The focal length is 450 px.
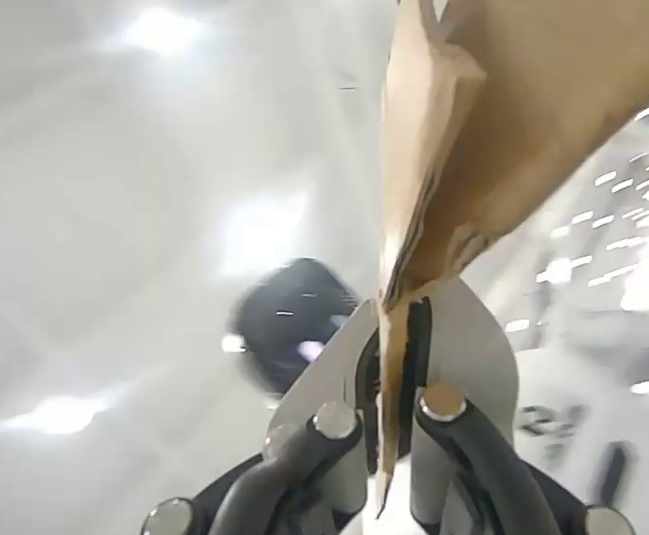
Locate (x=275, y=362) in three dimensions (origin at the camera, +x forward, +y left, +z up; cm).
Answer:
(50.3, 4.9, -10.5)

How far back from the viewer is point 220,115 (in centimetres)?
401.2

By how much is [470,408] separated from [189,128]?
13.715ft

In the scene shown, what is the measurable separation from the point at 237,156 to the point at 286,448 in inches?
166.43

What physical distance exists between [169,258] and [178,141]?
0.972m

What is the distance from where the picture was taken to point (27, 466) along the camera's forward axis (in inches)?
148.52

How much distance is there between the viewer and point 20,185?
11.631 ft

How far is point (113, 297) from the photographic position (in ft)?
12.779

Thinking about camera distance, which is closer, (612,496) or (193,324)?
(612,496)

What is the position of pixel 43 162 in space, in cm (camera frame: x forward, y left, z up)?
(357.4, 207.5, 78.4)

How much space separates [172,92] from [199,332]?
6.672 feet

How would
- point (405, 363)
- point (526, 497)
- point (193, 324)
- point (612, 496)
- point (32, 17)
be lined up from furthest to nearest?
1. point (193, 324)
2. point (32, 17)
3. point (612, 496)
4. point (405, 363)
5. point (526, 497)

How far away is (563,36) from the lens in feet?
0.233

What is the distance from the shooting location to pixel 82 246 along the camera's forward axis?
12.348ft

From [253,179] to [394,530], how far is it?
400.7 cm

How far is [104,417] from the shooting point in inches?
155.79

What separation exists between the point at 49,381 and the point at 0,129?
195.0cm

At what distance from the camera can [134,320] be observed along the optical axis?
397.7cm

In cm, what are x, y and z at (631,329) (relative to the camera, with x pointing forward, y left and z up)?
(52.4, -38.9, -7.6)

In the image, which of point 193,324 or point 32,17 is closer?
point 32,17

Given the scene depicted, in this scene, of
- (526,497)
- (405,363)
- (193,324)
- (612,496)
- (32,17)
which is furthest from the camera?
(193,324)

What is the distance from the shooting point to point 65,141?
3.609m
